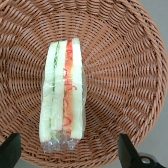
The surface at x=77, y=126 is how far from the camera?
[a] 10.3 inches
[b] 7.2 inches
[b]
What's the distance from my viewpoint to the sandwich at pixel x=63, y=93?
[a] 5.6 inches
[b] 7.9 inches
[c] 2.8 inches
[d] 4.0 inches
[b]
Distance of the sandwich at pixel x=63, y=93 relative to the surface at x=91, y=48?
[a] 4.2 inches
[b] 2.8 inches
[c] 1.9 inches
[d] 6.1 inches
[a]
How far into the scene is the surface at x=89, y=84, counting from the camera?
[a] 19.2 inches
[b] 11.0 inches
[b]
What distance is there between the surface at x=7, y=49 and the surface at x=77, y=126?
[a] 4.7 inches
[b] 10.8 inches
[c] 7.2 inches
[c]
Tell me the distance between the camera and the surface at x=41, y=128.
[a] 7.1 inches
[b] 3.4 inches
[a]
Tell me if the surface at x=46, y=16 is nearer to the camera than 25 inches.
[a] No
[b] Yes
[b]
